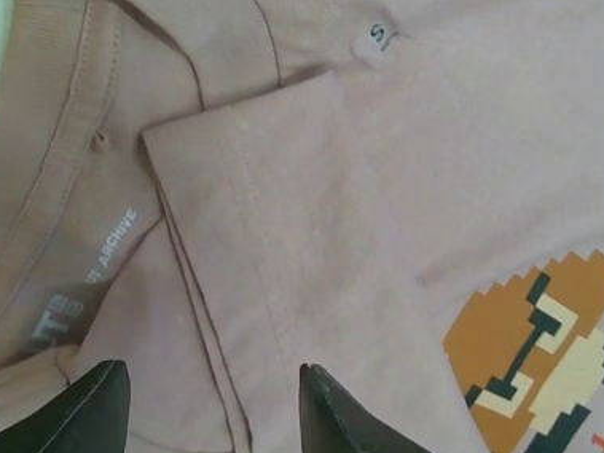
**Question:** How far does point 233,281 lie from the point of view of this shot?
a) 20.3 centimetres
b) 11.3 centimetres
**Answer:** a

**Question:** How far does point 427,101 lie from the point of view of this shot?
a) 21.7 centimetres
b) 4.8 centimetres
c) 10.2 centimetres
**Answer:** a

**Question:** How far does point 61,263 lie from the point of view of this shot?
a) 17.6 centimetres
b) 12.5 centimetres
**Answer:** a

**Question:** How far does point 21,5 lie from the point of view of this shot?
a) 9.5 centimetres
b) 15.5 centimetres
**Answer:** b

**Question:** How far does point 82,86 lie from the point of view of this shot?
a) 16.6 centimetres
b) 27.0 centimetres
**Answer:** a

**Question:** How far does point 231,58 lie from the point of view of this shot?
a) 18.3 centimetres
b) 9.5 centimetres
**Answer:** a

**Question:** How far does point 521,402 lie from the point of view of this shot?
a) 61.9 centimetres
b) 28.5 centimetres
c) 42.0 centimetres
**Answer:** b

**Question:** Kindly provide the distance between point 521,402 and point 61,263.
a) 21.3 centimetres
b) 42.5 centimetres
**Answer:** a

